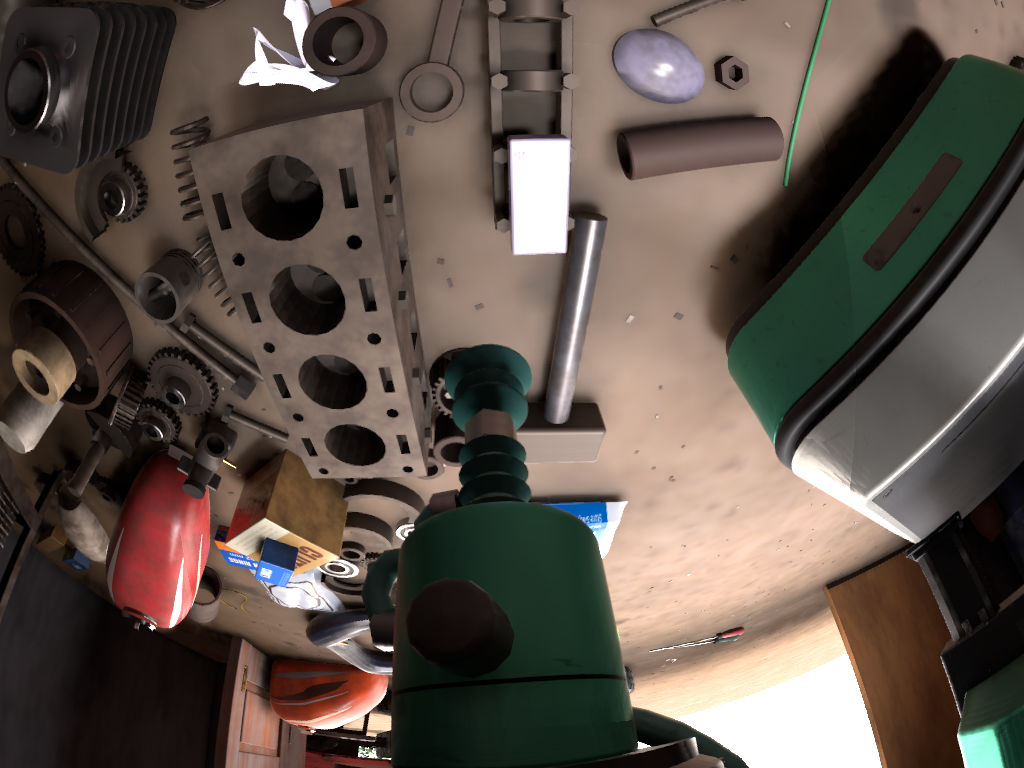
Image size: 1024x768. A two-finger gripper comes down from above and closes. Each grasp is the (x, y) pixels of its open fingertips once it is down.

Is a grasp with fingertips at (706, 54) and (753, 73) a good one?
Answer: Yes

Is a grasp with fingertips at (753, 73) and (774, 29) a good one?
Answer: No

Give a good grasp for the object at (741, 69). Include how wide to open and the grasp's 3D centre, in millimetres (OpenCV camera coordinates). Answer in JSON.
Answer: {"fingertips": [[727, 100], [729, 43]], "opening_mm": 52, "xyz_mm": [179, -257, 265]}

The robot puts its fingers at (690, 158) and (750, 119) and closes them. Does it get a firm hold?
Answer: No

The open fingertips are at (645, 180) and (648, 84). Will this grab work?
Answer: No

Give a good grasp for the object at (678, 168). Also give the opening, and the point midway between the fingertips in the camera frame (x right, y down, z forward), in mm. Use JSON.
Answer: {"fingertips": [[692, 107], [699, 172]], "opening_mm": 59, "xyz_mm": [153, -202, 302]}

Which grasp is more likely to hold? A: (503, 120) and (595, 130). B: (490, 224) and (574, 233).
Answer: B

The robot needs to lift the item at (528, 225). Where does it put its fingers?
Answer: [[492, 188], [575, 187]]

